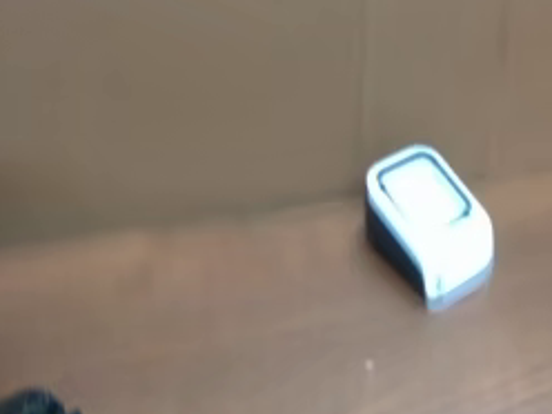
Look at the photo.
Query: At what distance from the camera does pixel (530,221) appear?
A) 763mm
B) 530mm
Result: A
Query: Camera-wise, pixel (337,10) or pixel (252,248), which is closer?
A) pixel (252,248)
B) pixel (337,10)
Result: B
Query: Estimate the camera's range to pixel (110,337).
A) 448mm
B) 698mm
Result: B
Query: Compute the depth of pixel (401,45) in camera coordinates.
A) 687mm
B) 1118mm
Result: A
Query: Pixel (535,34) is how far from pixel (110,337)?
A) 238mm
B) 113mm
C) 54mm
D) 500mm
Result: D
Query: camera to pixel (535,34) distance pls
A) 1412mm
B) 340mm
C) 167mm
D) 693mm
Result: D
